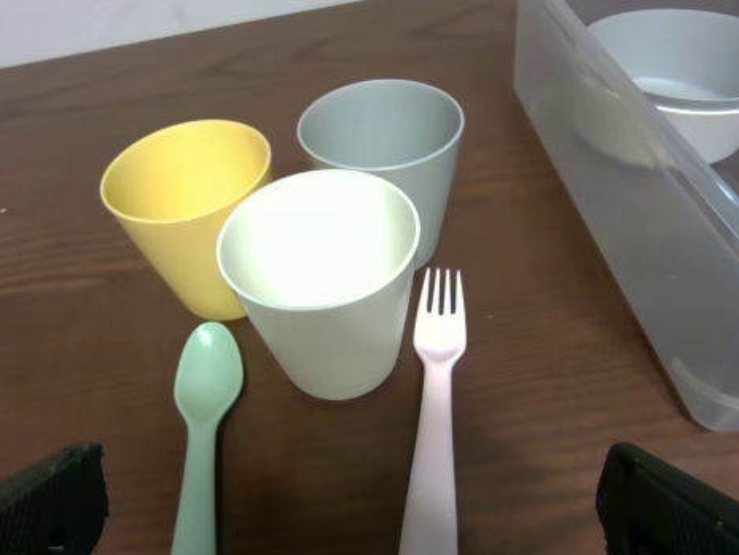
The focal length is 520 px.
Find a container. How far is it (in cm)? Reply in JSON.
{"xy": [720, 236], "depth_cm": 16.6}
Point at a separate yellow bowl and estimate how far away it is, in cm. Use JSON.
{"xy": [175, 182], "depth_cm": 26.9}
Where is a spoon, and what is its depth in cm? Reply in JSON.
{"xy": [207, 381], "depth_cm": 24.8}
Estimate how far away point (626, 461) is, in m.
0.084
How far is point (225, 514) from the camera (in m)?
0.215
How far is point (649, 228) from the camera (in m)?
0.214
